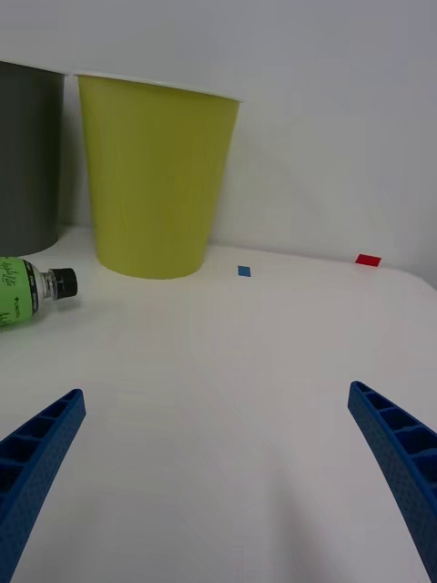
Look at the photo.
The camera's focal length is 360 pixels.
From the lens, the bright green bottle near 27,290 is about 13 inches away.
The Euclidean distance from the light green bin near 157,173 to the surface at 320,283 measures 12 inches.
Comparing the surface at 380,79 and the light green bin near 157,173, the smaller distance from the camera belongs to the light green bin near 157,173.
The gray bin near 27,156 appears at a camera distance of 17 inches.
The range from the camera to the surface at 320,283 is 22 inches.
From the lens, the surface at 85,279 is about 18 inches away.
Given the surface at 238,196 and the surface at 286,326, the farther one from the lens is the surface at 238,196.
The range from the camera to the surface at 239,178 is 23 inches.
